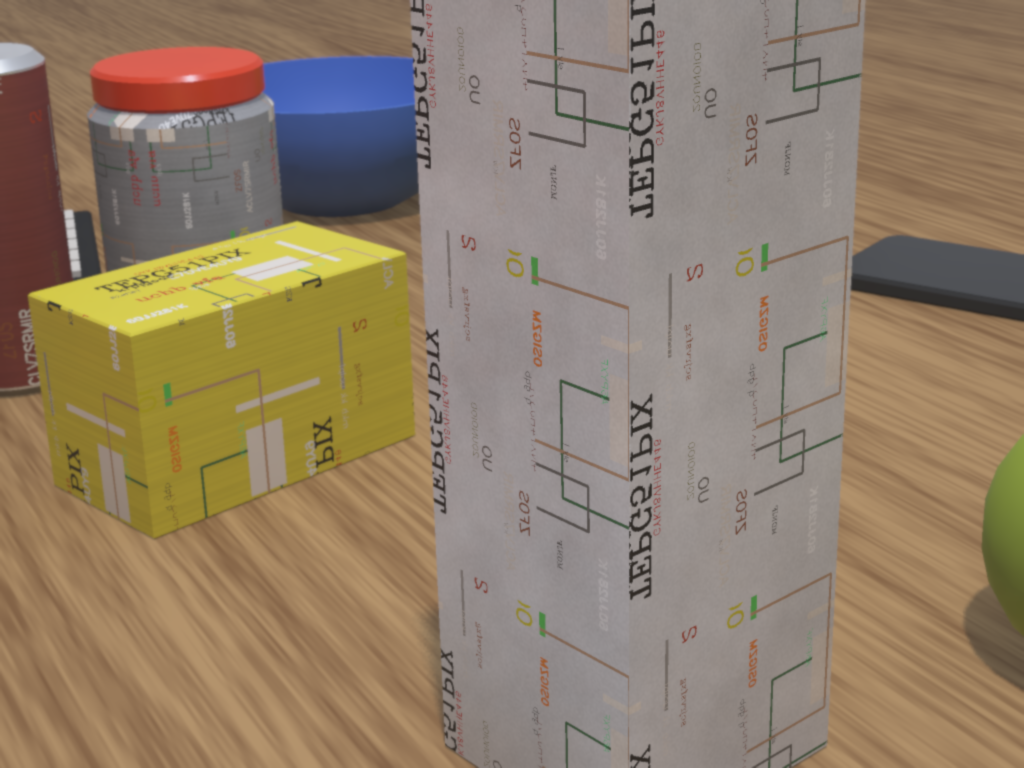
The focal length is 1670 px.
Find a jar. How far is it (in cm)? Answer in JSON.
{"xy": [181, 151], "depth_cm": 68.3}
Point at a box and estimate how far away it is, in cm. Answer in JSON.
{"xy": [223, 372], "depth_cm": 55.3}
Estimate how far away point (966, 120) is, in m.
1.087
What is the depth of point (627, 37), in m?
0.316
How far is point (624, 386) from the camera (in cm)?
34.3
